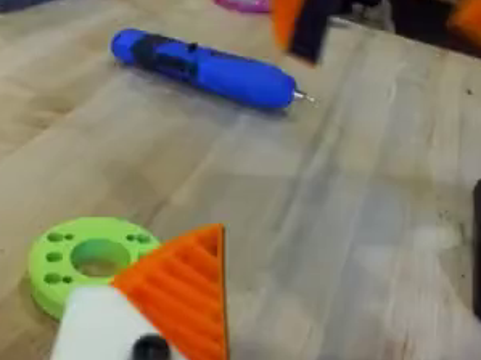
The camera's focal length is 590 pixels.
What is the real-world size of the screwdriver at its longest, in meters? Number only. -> 0.208
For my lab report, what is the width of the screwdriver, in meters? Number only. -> 0.046
